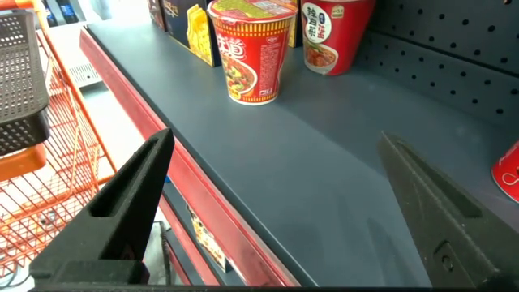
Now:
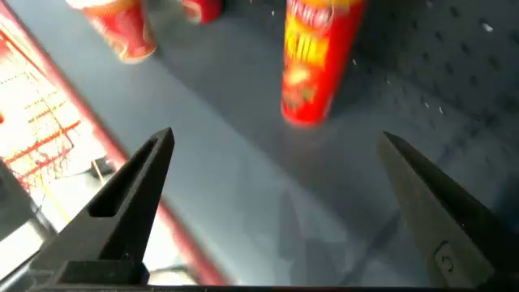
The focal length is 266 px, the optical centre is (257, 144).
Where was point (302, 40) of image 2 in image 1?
out of view
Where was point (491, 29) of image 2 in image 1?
out of view
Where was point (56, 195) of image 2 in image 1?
hidden
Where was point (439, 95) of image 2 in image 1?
out of view
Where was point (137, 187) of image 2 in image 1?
on the gripper
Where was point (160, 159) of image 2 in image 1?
on the gripper
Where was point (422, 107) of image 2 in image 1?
out of view
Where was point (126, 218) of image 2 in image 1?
on the gripper
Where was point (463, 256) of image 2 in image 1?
on the gripper
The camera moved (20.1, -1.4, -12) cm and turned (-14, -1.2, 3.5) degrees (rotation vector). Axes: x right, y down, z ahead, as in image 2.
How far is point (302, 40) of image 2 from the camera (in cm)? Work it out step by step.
Match in image 1: out of view, so can't triangulate
Estimated depth ≈ 24.3 cm
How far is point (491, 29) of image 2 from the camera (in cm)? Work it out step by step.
Match in image 1: out of view, so can't triangulate
Estimated depth ≈ 22.5 cm
